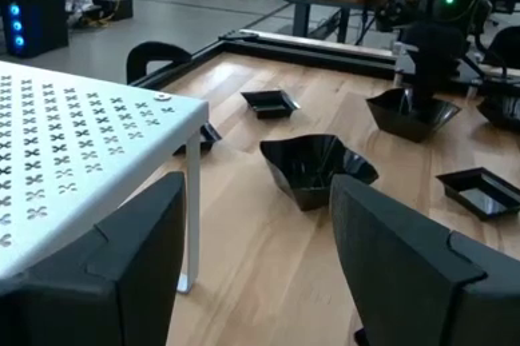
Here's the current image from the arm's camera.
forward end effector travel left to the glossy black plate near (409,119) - 35.2 centimeters
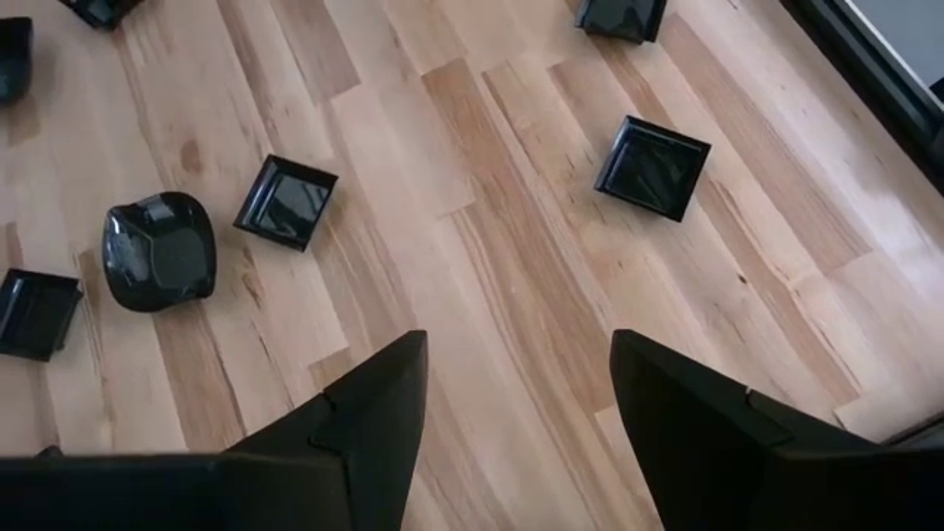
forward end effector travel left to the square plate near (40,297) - 23.2 centimeters
